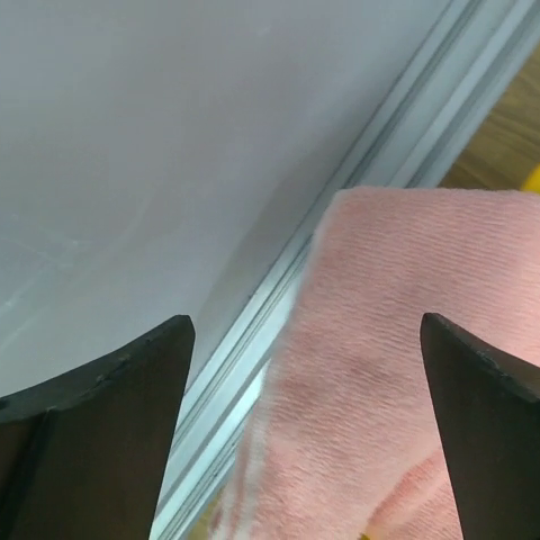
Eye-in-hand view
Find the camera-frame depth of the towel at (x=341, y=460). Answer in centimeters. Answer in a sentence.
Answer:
It's roughly 18.1 centimeters from the lens.
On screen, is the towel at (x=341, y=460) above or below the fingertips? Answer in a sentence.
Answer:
The towel at (x=341, y=460) appears below the fingertips in the shot.
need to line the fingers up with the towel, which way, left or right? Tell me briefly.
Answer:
Easy: right.
